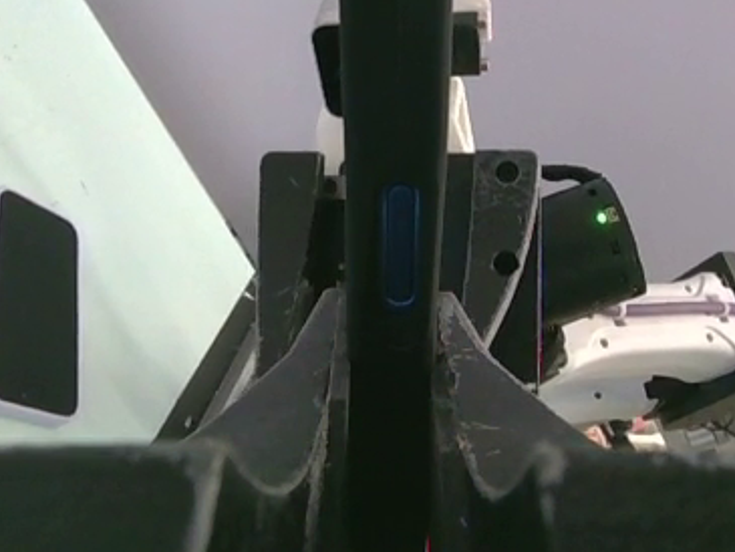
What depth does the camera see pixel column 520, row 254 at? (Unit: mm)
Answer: 241 mm.
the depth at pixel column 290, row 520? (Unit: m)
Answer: 0.057 m.
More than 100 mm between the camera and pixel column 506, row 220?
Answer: Yes.
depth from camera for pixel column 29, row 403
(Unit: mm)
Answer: 485 mm.
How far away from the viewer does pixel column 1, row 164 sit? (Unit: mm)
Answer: 550 mm.
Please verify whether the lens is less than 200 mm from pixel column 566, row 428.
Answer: Yes.
